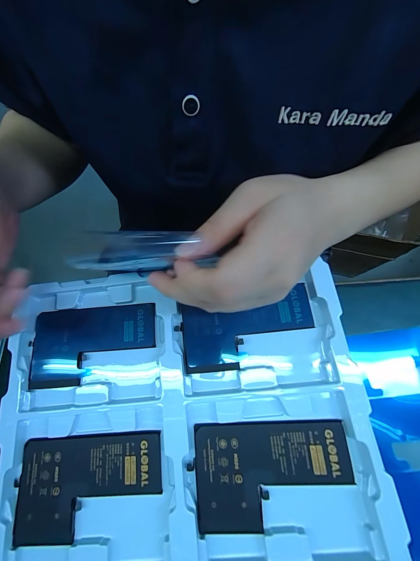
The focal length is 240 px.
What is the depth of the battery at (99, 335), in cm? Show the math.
Edges: (31, 353), (156, 344)
Physical size ≈ 11.0 cm
Size in pixels = sqrt((156 - 31)^2 + (353 - 344)^2) = 125 px
Depth = focal length * physical size / size in pixels = 240 * 11.0 / 125 = 21.1 cm
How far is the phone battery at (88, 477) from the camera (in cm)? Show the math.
Edges: (17, 491), (162, 491)
Physical size ≈ 10.8 cm
Size in pixels = 162 - 17 = 145 px
Depth = focal length * physical size / size in pixels = 240 * 10.8 / 145 = 17.9 cm
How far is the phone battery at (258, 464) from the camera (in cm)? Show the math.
Edges: (195, 476), (354, 477)
Physical size ≈ 11.3 cm
Size in pixels = sqrt((354 - 195)^2 + (477 - 476)^2) = 159 px
Depth = focal length * physical size / size in pixels = 240 * 11.3 / 159 = 17.1 cm
